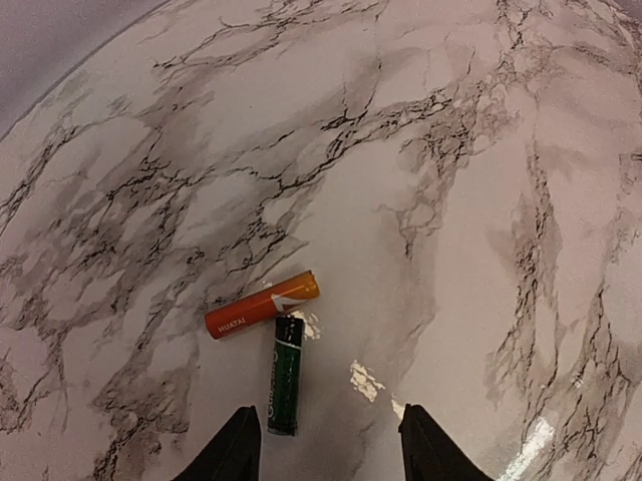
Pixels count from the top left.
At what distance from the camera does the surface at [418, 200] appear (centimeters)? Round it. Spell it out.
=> Fourteen centimetres.
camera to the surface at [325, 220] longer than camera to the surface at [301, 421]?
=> Yes.
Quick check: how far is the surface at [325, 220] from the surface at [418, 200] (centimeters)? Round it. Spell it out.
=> Four centimetres.
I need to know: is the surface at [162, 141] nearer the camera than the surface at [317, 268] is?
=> No.
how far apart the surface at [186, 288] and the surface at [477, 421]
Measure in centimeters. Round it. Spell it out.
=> Thirteen centimetres.
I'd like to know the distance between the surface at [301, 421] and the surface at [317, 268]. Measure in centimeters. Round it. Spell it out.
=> Six centimetres.
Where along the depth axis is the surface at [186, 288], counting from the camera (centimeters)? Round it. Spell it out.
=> Thirteen centimetres.
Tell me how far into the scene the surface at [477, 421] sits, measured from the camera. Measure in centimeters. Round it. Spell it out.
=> Eleven centimetres.
